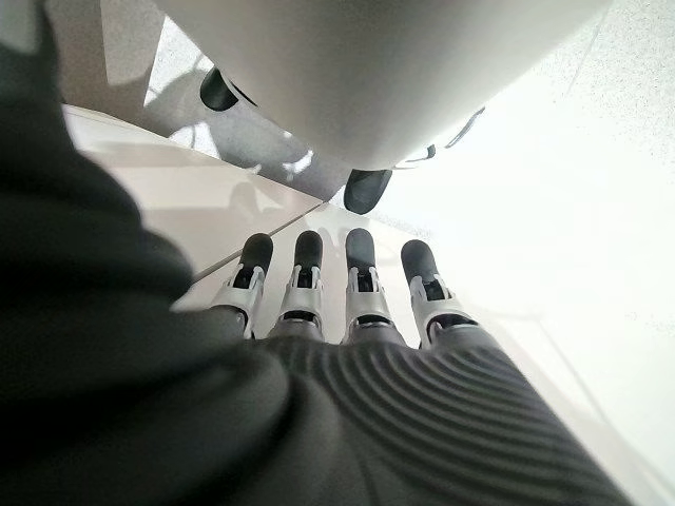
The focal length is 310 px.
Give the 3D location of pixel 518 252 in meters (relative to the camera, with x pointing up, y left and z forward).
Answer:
(0.006, -0.352, 0.530)

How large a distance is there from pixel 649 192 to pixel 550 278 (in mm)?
192

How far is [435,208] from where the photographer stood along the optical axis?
1.789 feet

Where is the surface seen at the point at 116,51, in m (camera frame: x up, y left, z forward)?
(0.373, 0.351, 0.568)

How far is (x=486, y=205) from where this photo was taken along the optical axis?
0.53 m

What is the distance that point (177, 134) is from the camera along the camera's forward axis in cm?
58.0

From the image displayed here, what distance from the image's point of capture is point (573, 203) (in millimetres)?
501

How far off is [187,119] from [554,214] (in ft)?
2.14

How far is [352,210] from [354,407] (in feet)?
1.66

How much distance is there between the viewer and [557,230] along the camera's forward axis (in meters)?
0.51

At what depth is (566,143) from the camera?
48.9 cm

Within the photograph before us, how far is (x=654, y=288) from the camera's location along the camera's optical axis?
1.624ft

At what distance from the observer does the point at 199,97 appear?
566 millimetres

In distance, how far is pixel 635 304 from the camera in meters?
0.51

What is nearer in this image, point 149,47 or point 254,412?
point 254,412

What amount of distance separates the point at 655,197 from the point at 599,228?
0.09 m

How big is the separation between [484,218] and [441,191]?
0.281ft

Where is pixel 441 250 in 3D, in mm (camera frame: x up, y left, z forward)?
(10, -222, 532)

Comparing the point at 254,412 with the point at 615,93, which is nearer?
the point at 254,412

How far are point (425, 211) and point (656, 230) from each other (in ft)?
1.16
